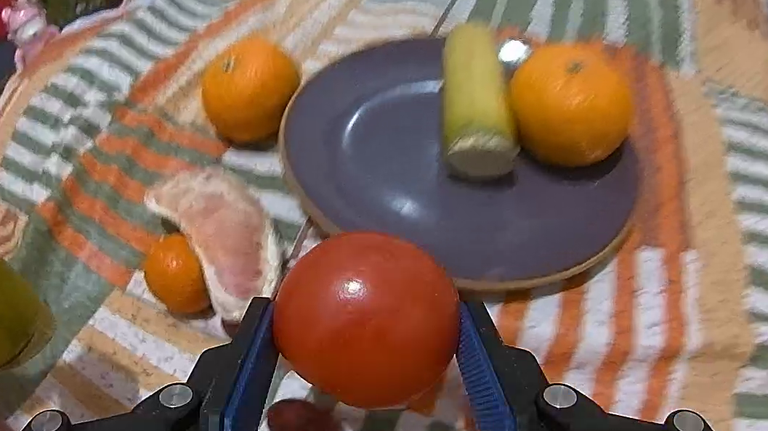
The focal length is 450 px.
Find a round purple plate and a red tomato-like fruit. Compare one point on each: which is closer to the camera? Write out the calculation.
Round purple plate: at (362, 128), depth ≈ 24.6 cm
Red tomato-like fruit: at (366, 318), depth ≈ 9.8 cm
Depths: 9.8 < 24.6
Closer: red tomato-like fruit
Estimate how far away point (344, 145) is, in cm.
23.5
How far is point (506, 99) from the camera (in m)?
0.219
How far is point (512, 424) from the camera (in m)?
0.070
